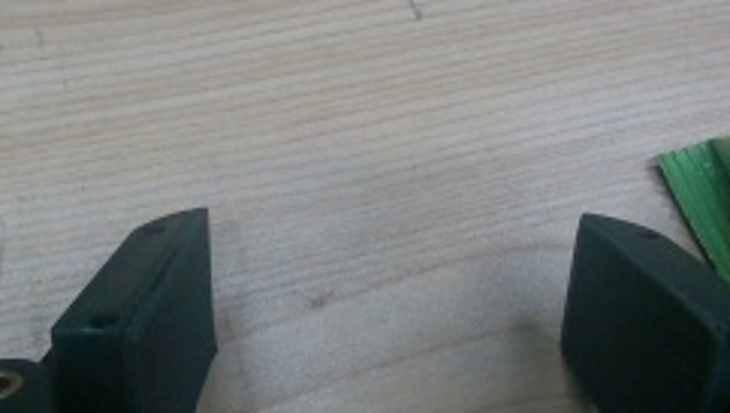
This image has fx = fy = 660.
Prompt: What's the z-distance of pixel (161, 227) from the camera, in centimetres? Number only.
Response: 8.8

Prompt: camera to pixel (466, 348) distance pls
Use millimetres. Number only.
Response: 107

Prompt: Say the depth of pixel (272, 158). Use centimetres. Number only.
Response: 12.4

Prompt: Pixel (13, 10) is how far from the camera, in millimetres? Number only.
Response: 140

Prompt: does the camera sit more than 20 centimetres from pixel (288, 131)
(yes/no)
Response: no

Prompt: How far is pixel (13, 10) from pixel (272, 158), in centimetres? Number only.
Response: 6.9

